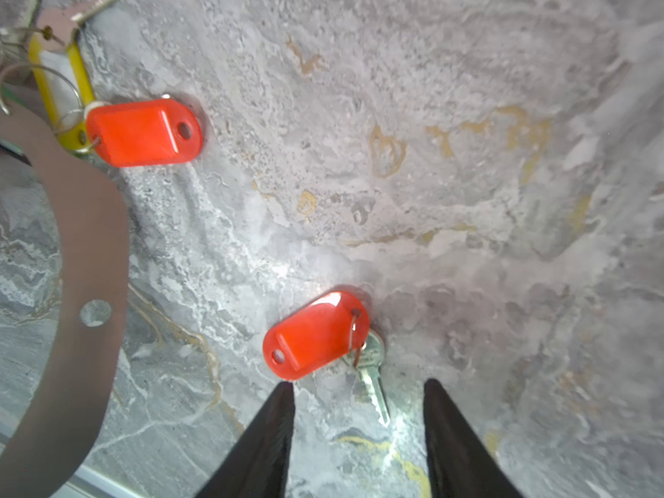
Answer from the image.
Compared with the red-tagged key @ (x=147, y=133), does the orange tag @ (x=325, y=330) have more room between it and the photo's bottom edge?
no
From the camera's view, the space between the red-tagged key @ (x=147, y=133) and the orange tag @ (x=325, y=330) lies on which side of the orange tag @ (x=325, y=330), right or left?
left
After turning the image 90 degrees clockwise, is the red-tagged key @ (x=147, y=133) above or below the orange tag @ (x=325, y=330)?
above
